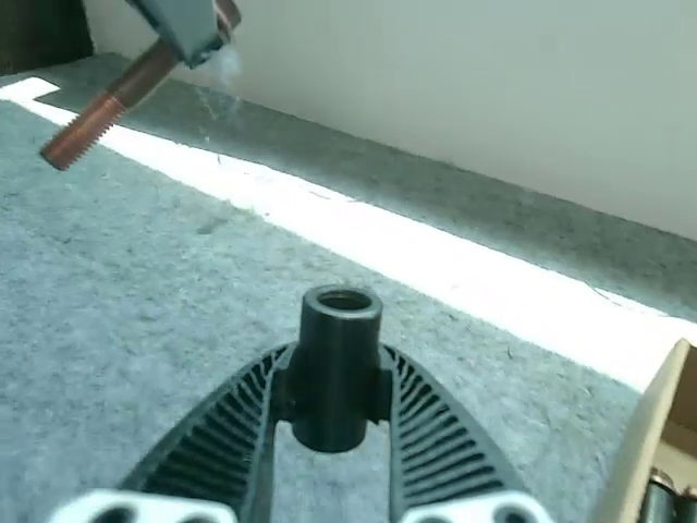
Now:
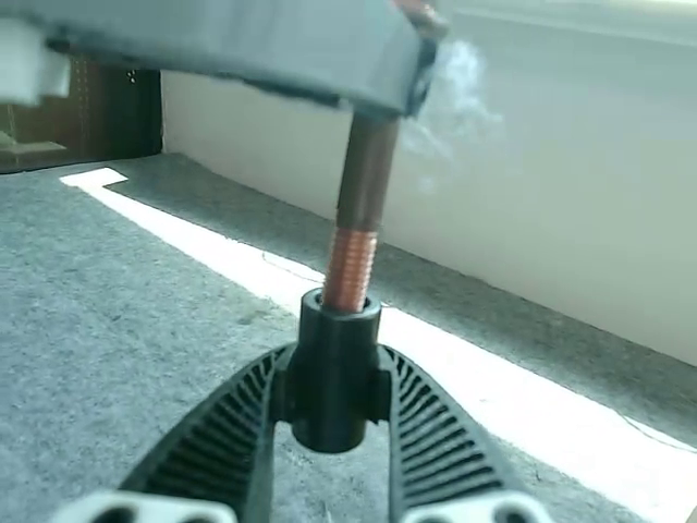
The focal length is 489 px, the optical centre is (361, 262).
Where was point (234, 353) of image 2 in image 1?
[197, 264]
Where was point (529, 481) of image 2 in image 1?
[501, 358]
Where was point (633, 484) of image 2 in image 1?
[601, 350]
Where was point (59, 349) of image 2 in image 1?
[10, 278]
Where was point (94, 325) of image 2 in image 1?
[44, 250]
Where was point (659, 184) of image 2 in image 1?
[632, 41]
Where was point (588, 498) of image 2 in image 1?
[559, 369]
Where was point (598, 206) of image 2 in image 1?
[569, 72]
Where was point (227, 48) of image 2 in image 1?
out of view
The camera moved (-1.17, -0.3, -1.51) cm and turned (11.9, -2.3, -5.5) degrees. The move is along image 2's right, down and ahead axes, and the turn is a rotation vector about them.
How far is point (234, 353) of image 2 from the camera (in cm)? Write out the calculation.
In image 1: (197, 264)
Lens distortion: small
With the camera's turn undone = (197, 264) rotated by (-11.9, 2.3, 5.5) degrees = (211, 351)
Parallax in x = 211 − 234 = -23 px
Pixels from centre = 211 − 361 = -150 px
Depth = (focal length × move right − pixels from centre × move ahead) / parallax = (489 × (-1.17) − (-150) × (-1.51)) / (-23) = (-572.13 − 226.5) / (-23) = -798.63 / (-23) = 34.7 cm
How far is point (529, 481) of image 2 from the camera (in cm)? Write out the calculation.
In image 1: (501, 358)
Lens distortion: small
With the camera's turn undone = (501, 358) rotated by (-11.9, 2.3, 5.5) degrees = (517, 487)
Parallax in x = 517 − 529 = -12 px
Pixels from centre = 517 − 361 = 156 px
Depth = (focal length × move right − pixels from centre × move ahead) / parallax = (489 × (-1.17) − 156 × (-1.51)) / (-12) = (-572.13 − (-235.56)) / (-12) = -336.57 / (-12) = 28.0 cm
